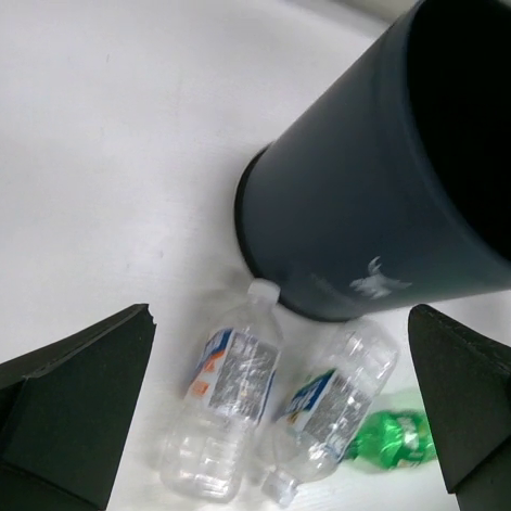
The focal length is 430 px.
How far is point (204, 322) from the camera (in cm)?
42.6
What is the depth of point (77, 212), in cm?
39.1
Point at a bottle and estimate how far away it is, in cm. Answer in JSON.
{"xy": [209, 442], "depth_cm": 35.6}
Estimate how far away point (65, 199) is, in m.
0.388
